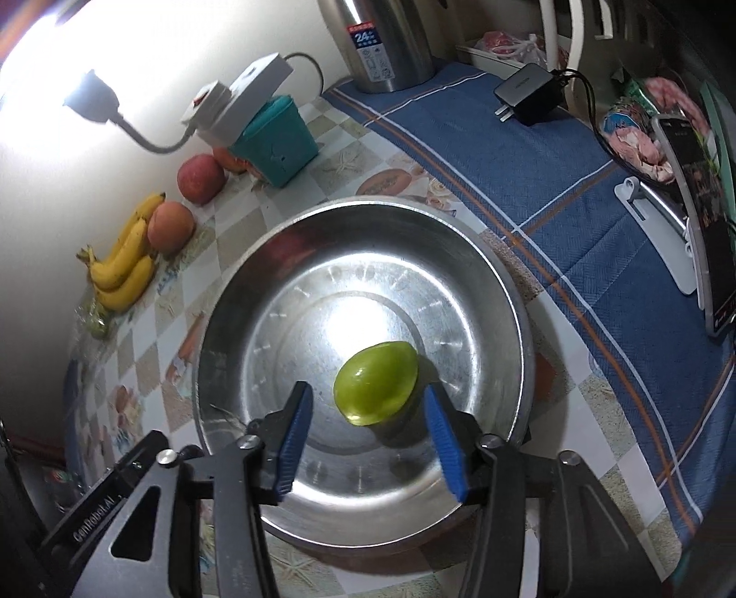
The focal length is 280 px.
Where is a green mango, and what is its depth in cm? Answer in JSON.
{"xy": [376, 381], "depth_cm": 14.1}
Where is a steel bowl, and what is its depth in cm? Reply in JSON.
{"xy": [359, 273], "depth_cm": 20.8}
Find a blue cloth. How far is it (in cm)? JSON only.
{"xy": [540, 183], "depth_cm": 18.3}
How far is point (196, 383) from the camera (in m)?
0.189
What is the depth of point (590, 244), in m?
0.154
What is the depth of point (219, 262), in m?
0.274
